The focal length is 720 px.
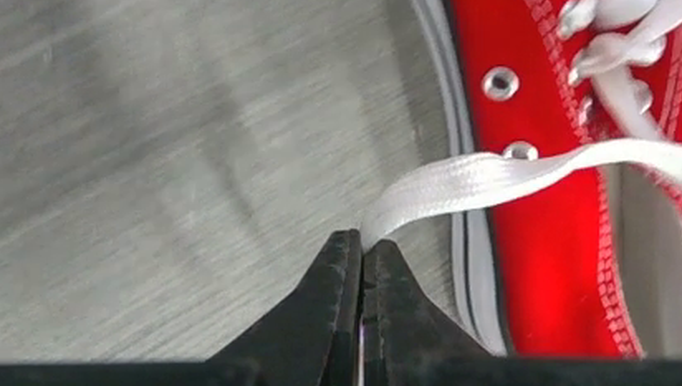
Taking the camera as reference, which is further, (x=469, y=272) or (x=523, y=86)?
(x=469, y=272)

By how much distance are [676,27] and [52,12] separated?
0.496 feet

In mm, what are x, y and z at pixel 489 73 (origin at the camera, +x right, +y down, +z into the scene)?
(36, -29, 172)

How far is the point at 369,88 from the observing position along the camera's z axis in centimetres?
20.2

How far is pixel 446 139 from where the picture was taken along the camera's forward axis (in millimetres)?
222

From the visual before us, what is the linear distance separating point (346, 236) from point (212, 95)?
0.198ft

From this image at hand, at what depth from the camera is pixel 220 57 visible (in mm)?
178

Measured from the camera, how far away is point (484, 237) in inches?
8.36

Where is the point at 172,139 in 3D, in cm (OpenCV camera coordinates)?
(-4.2, -1.3, 18.0)

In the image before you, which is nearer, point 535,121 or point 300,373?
point 300,373

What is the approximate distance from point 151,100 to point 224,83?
1.9cm

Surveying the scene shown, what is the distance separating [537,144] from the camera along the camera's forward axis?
180 mm

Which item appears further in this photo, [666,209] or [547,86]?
[666,209]

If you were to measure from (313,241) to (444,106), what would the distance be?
0.055 metres

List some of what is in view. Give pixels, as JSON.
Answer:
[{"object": "white lace", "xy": [499, 176]}]

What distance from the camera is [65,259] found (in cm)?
17.8

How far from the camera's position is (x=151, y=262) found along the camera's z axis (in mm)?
189

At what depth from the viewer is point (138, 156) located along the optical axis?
0.583 feet
